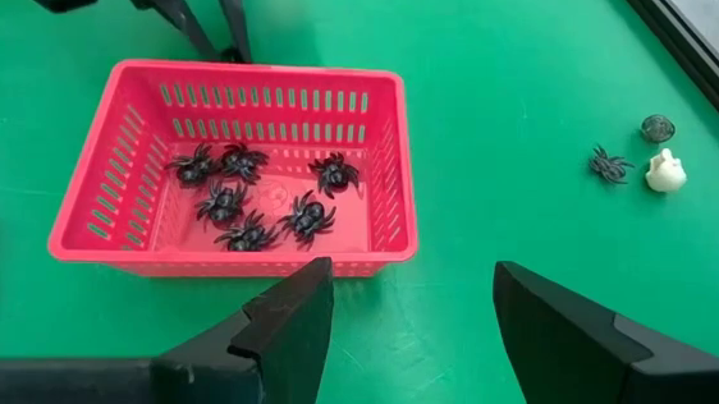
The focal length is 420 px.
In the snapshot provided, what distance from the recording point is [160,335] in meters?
0.213

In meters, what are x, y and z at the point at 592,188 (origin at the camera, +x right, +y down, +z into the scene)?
(0.163, -0.009, 0.280)

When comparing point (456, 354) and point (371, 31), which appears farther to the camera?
point (371, 31)

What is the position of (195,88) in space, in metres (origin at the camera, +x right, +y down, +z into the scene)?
(-0.092, -0.064, 0.237)

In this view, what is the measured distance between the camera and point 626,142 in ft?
0.999

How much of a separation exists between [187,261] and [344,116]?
12.6cm

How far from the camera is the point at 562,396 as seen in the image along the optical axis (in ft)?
0.236

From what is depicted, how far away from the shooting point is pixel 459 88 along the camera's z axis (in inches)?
12.60

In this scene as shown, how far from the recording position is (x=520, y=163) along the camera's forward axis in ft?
0.945

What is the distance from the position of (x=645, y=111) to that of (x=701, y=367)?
340 mm

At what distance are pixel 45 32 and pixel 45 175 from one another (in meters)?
0.131

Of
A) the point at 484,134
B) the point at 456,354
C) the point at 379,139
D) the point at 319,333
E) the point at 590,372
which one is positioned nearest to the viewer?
the point at 590,372

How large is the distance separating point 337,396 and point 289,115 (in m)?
0.160

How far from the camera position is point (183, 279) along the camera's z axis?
22.9 cm

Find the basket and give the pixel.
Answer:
(252, 198)

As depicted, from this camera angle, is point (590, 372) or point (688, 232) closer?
point (590, 372)

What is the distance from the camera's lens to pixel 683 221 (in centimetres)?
27.2

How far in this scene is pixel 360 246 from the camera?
24.4 centimetres
